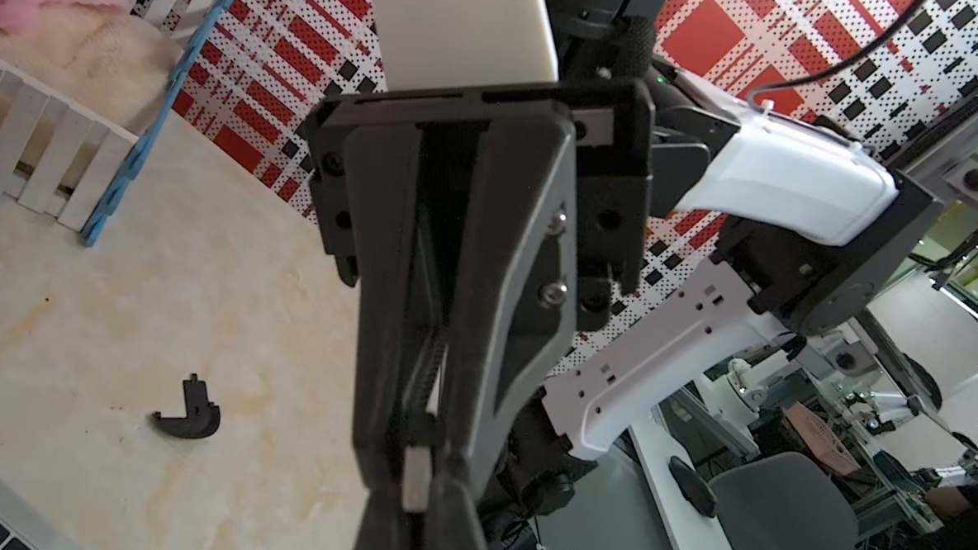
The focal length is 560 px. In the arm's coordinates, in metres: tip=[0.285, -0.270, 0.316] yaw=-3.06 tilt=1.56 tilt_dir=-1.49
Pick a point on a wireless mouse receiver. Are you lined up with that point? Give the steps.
Wireless mouse receiver: at (414, 478)
Going straight down, the gripper lands at: (411, 521)
Offset right in the picture ≈ -0.005 m
Offset up in the picture ≈ 0.000 m
Picture right, in the arm's axes = (cos(yaw), sin(yaw)) = (cos(-3.06), sin(-3.06)) = (-0.997, -0.082)
Picture up, in the arm's axes = (-sin(yaw), cos(yaw)) = (0.082, -0.997)
Move = offset right * picture right + offset up * picture up = -0.005 * (-0.997, -0.082) + 0.000 * (0.082, -0.997) = (0.005, 0.000) m
Target = tip + move = (0.285, -0.270) + (0.005, 0.000) = (0.290, -0.270) m
Distance to move = sqrt(0.005^2 + 0.000^2) = 0.005 m
Lined up (within 0.02 m)? 0.005 < 0.02, so yes
